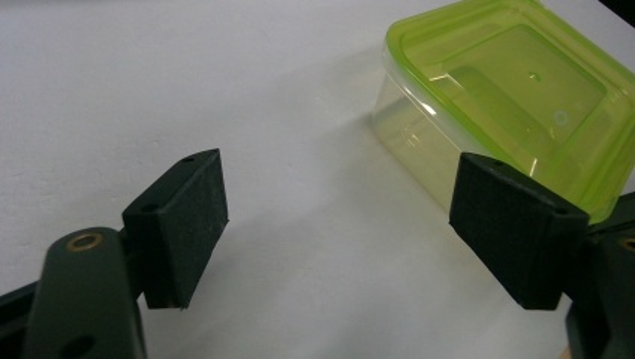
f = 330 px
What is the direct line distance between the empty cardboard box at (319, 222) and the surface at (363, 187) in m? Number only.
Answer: not in the image
Give a pixel on the box, and its distance along the optical axis in m.
Answer: (509, 105), 0.212 metres
